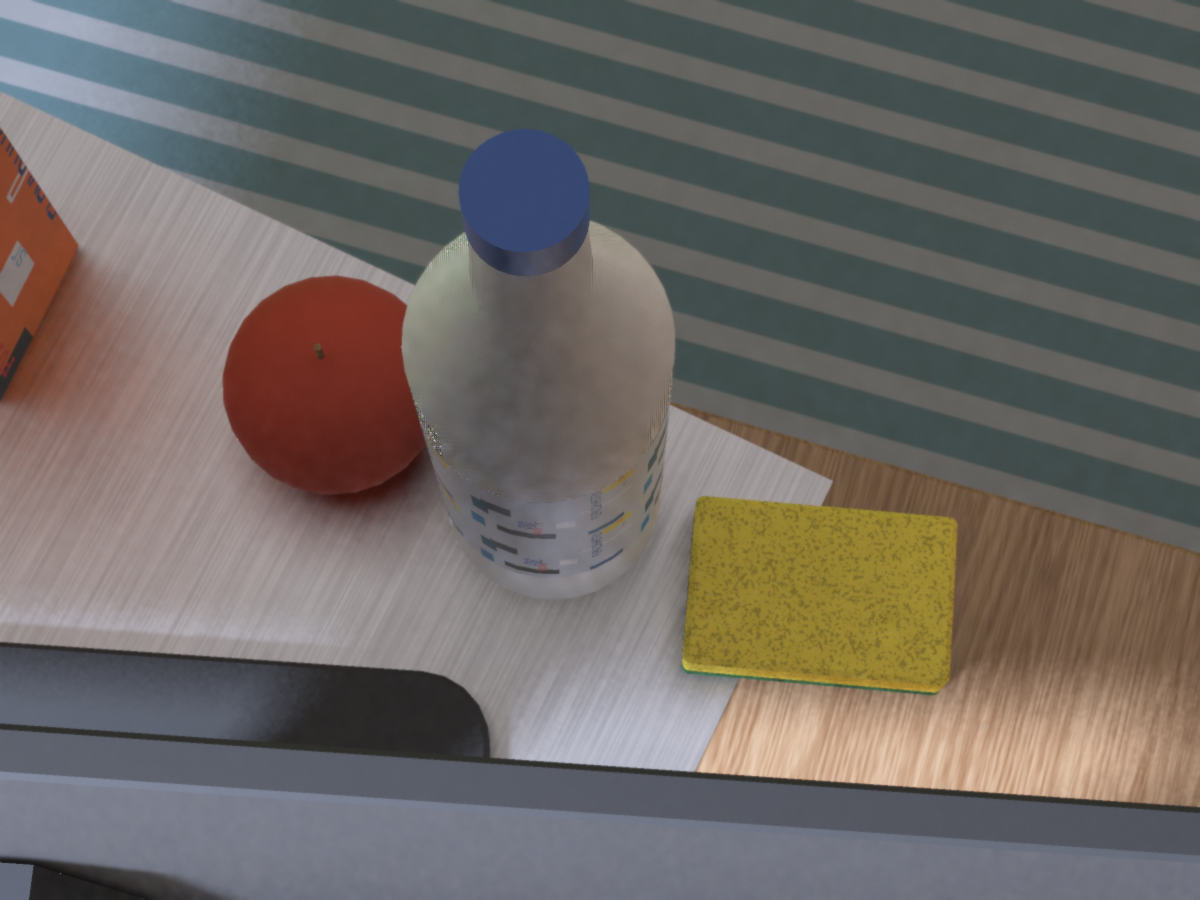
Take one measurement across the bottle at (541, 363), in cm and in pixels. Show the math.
True span ≈ 7.4 cm
Edges: (402, 351), (672, 376)
Span in pixels = √((672 − 402)² + (376 − 351)²) = 271 px
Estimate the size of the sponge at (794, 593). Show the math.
True span ≈ 9.0 cm
Edges: (688, 584), (952, 607)
Span in pixels = √((952 − 688)² + (607 − 584)²) = 265 px
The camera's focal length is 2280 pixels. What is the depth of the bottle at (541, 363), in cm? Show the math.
Distance = focal length × true span / span in pixels = 2280 × 7.4 / 271 = 62.3 cm
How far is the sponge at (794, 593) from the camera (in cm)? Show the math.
Distance = focal length × true span / span in pixels = 2280 × 9.0 / 265 = 77.4 cm
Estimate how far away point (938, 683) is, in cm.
77.3
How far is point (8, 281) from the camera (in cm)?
78.5
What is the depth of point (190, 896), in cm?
62.5
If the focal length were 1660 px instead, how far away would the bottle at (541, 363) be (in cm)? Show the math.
Distance = focal length × true span / span in pixels = 1660 × 7.4 / 271 = 45.3 cm
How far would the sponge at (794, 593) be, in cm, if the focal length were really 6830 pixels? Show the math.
Distance = focal length × true span / span in pixels = 6830 × 9.0 / 265 = 232.0 cm
